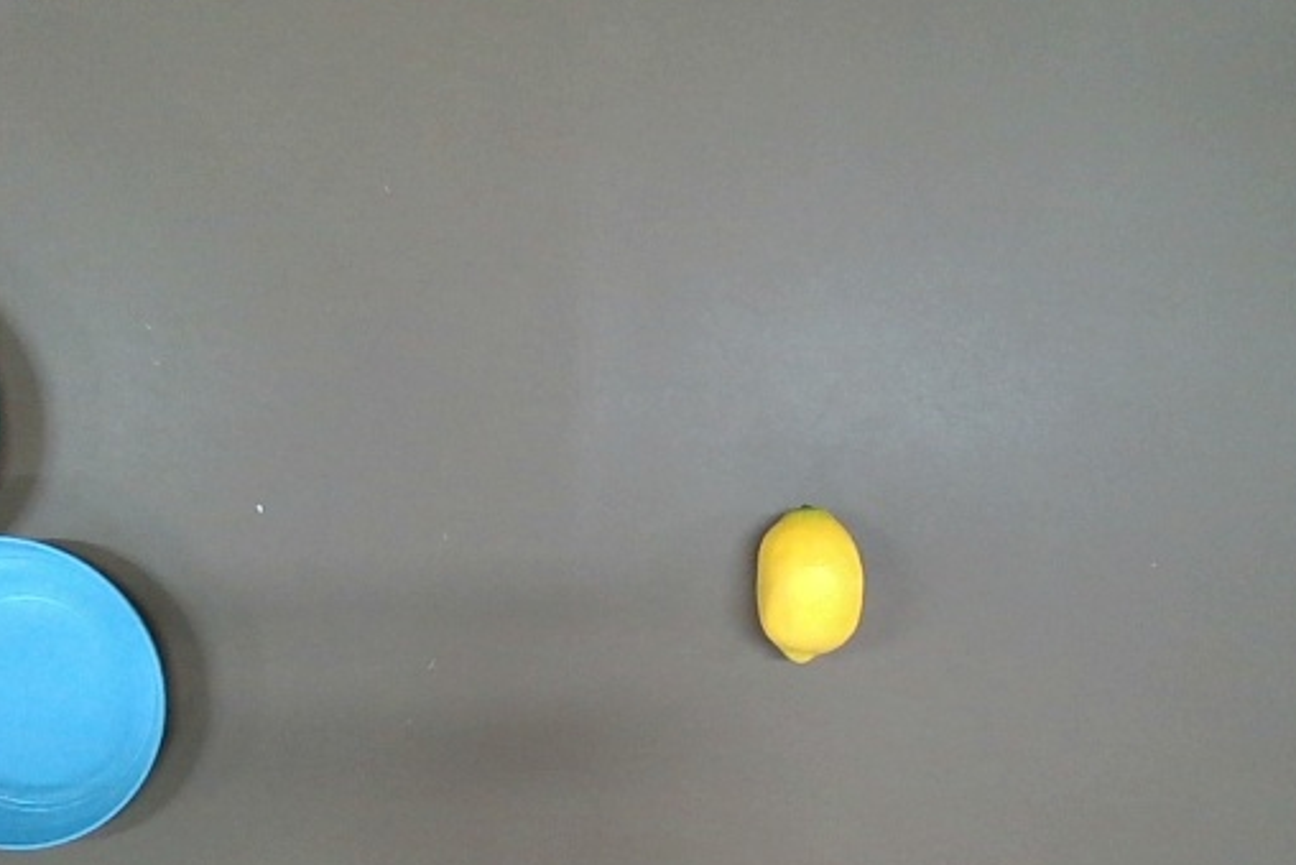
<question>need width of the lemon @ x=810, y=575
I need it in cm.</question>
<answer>About 6.0 cm</answer>
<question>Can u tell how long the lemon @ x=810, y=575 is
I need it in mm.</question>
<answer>About 89 mm</answer>
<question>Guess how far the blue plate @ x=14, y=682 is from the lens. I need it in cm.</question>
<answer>About 61.9 cm</answer>
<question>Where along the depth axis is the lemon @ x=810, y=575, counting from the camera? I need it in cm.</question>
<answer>About 56.0 cm</answer>
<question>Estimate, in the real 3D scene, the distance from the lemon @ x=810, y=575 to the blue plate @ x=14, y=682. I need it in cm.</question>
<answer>About 50.4 cm</answer>
